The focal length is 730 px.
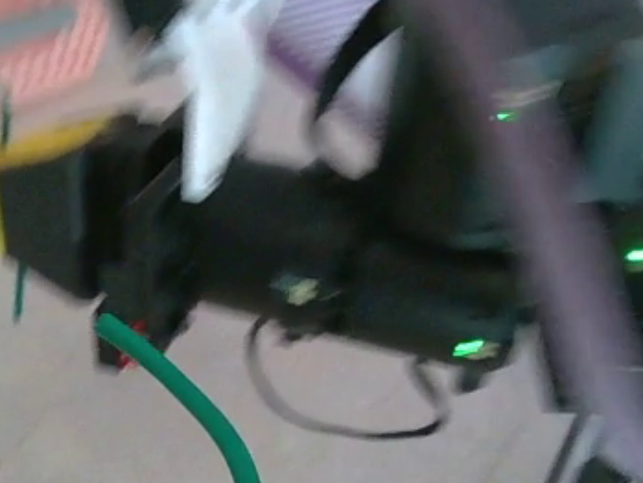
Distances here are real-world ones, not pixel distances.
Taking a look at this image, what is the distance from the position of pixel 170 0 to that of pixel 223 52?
0.020 m

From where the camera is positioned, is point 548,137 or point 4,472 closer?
point 548,137

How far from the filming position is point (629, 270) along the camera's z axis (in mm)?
229

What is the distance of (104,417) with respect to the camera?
362 mm

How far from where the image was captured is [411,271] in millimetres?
221

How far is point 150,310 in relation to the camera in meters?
0.221

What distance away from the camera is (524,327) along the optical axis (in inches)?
8.95

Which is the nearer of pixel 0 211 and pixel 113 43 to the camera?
pixel 0 211

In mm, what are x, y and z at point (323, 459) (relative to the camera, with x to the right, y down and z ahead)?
(1, 126, 409)

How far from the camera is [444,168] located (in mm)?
190

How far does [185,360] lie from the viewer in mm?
411

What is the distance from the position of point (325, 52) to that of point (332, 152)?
0.151 metres

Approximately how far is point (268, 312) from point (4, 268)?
0.229 m

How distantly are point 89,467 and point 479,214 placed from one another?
243 mm

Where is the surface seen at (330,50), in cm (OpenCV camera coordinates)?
(0.8, -18.5, 73.6)

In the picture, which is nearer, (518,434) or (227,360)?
(227,360)

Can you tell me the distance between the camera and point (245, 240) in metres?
0.229
